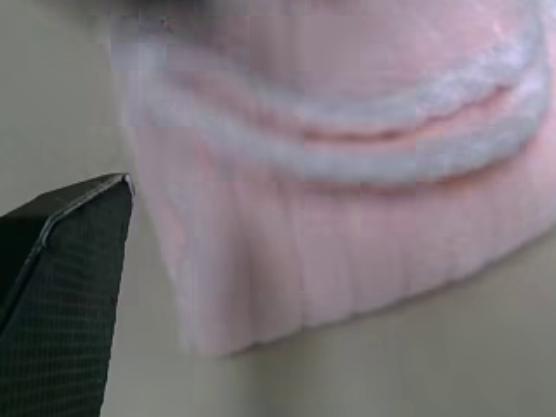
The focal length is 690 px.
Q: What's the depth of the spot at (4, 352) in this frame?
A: 2.5 in
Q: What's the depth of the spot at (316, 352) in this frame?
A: 6.0 in
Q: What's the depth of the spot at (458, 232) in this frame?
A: 6.5 in
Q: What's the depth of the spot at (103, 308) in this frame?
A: 3.5 in
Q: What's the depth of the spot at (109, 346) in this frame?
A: 3.7 in
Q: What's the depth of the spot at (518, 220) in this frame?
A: 6.5 in
